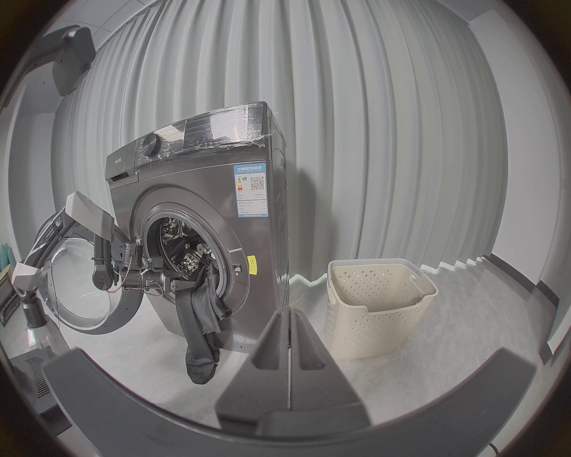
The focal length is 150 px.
Operator: The point at (227, 104) is how far from the camera? (in centimetres) Digits only.
Robot: 71.6
Operator: Say whether the point at (304, 109) sits closer to the lens than the point at (359, 343) does.
Robot: nope
Operator: What's the z-distance of the point at (385, 271) from the camera? (in centimetres) Digits only.
Robot: 61.5
Operator: Estimate the camera's range to the point at (160, 235). (in centimetres) Digits only.
Robot: 47.0
Operator: Which lies at the greater depth: the point at (177, 110) or the point at (153, 302)?
Robot: point at (177, 110)
